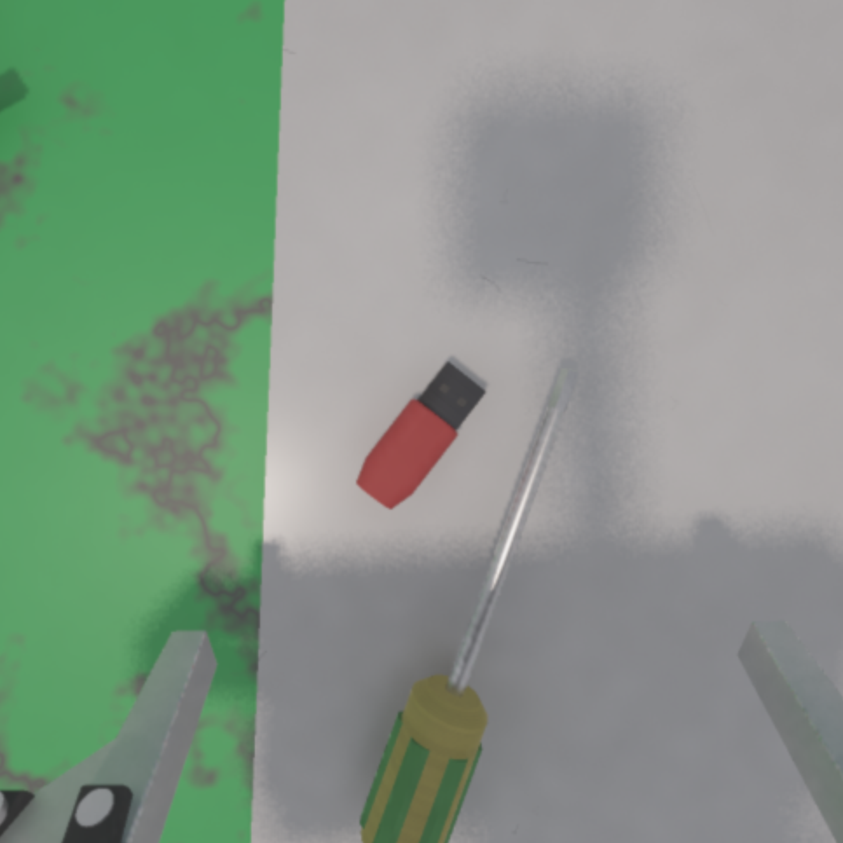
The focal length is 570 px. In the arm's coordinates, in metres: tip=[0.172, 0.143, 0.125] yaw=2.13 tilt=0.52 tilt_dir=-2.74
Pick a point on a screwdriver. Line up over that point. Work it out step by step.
Screwdriver: at (447, 709)
Where the gripper would land: (450, 575)
Gap right in the image ~ -0.003 m
Gap up in the image ~ -0.024 m
Image right, in the arm's axes = (cos(yaw), sin(yaw)) = (cos(2.13), sin(2.13)) = (-0.531, 0.848)
Image up, in the arm's axes = (-sin(yaw), cos(yaw)) = (-0.848, -0.531)
Move = gap right * image right + gap up * image up = -0.003 * (-0.531, 0.848) + (-0.024) * (-0.848, -0.531) = (0.022, 0.010) m
Target = tip + move = (0.172, 0.143) + (0.022, 0.010) = (0.194, 0.153) m
Length of the move = sqrt(0.022**2 + 0.010**2) = 0.024 m
Lined up before the move (within 0.02 m)? 0.024 >= 0.02, so no
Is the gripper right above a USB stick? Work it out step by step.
USB stick: at (419, 437)
Where the gripper would land: (450, 575)
Gap right in the image ~ -0.008 m
Gap up in the image ~ 0.036 m
Image right, in the arm's axes = (cos(yaw), sin(yaw)) = (cos(2.13), sin(2.13)) = (-0.531, 0.848)
Image up, in the arm's axes = (-sin(yaw), cos(yaw)) = (-0.848, -0.531)
Move = gap right * image right + gap up * image up = -0.008 * (-0.531, 0.848) + 0.036 * (-0.848, -0.531) = (-0.026, -0.026) m
Target = tip + move = (0.172, 0.143) + (-0.026, -0.026) = (0.146, 0.117) m
Length of the move = sqrt((-0.026)**2 + (-0.026)**2) = 0.037 m
Lined up (within 0.02 m)? 0.037 >= 0.02, so no
